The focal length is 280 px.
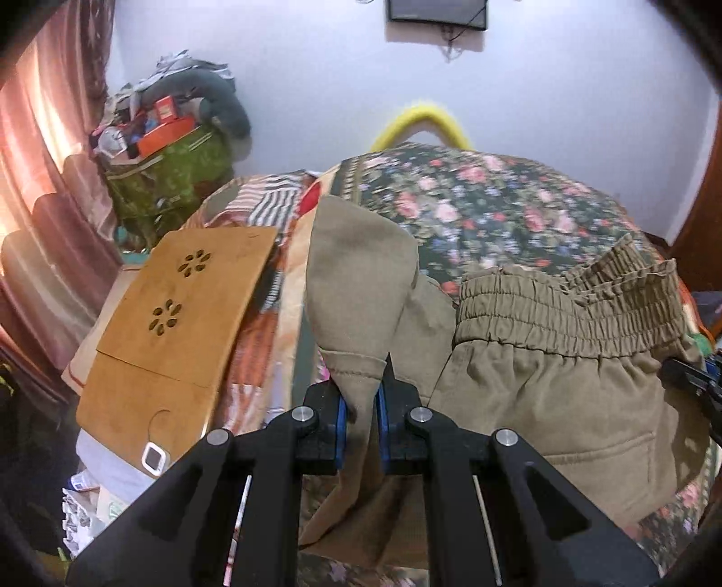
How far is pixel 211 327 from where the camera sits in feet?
1.29

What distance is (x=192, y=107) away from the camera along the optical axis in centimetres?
84.7

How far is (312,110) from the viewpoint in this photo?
108.1 centimetres

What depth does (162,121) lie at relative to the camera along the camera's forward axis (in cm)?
75.7

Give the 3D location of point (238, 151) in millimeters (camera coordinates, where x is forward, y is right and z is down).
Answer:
(1247, -659, -756)

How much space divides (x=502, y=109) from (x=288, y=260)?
1.20 meters

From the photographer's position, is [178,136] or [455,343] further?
[178,136]

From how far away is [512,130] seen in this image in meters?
1.01

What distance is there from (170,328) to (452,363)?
1.463 feet

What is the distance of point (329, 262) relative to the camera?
9.7cm

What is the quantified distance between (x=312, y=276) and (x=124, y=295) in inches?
23.55

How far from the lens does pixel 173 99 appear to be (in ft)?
2.45

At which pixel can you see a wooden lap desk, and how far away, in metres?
(181, 325), 0.392 metres

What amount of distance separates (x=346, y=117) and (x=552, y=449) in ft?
4.42

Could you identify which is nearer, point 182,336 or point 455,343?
point 455,343

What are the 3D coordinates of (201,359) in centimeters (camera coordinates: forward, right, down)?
(35.6, -24.0, 10.1)

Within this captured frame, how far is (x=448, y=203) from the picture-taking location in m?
0.47

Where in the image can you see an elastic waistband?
[569, 312]

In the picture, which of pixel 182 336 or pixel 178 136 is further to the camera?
pixel 178 136
